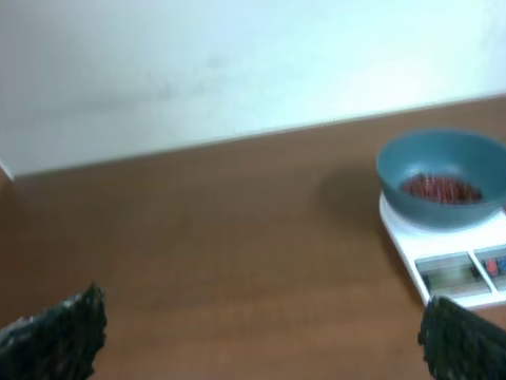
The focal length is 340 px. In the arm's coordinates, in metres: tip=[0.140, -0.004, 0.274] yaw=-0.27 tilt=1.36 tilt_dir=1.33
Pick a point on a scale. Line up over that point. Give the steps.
Scale: at (478, 264)
Spot straight below the gripper: below the image
Error right in the image: about 0.212 m
Error up in the image: about 0.211 m
Image right, in the arm's axes = (cos(yaw), sin(yaw)) = (cos(-0.27), sin(-0.27)) = (0.964, -0.267)
Image up, in the arm's axes = (-sin(yaw), cos(yaw)) = (0.267, 0.964)
Move = error right * image right + error up * image up = 0.212 * (0.964, -0.267) + 0.211 * (0.267, 0.964) = (0.261, 0.147) m
Goal = tip + move = (0.140, -0.004) + (0.261, 0.147) = (0.401, 0.143) m
Distance to move = sqrt(0.261^2 + 0.147^2) = 0.300 m
Lined up before the move (within 0.02 m)? 0.300 >= 0.02, so no
